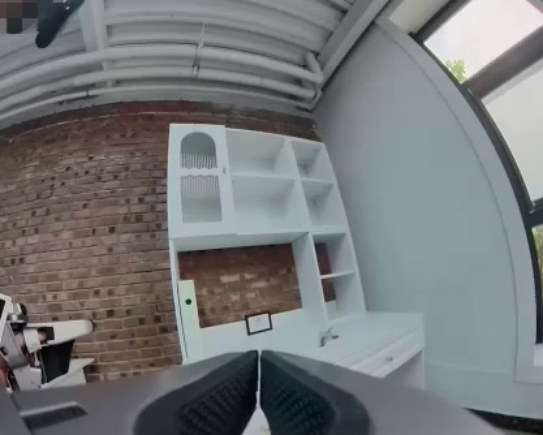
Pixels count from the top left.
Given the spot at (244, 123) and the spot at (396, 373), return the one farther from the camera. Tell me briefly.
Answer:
The spot at (244, 123) lies farther out.
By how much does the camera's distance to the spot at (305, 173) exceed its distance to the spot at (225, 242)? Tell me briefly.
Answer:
Looks like 542 mm.
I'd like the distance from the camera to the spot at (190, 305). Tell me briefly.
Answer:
Close to 692 mm.
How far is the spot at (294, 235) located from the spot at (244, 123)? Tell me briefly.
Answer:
Straight line: 1095 mm.
